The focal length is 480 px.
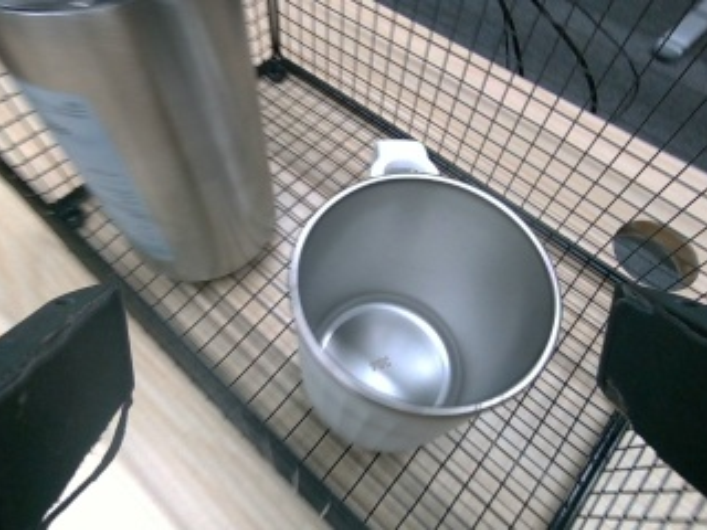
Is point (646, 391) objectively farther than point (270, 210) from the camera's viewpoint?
No

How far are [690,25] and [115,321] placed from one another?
1.801m

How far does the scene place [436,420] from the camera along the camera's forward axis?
0.139 m

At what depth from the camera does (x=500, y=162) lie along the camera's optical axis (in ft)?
1.088

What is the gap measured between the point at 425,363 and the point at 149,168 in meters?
0.155

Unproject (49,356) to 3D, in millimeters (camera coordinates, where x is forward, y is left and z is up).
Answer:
(60, 40, -12)

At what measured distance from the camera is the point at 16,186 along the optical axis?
25.0 centimetres

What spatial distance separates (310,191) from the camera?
30.9 cm

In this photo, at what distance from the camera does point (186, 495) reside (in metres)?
0.219

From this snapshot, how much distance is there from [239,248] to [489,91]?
23.3 centimetres

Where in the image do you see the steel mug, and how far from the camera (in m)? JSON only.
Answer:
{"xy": [425, 308], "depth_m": 0.242}

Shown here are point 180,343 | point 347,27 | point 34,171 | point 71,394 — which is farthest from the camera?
point 347,27

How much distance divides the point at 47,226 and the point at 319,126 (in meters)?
0.186

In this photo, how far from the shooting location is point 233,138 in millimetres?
188

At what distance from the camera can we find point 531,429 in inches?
9.73

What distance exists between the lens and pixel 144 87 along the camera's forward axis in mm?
146

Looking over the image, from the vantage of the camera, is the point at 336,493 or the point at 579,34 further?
the point at 579,34

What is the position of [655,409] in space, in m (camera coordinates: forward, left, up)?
(0.078, -0.047, -0.023)
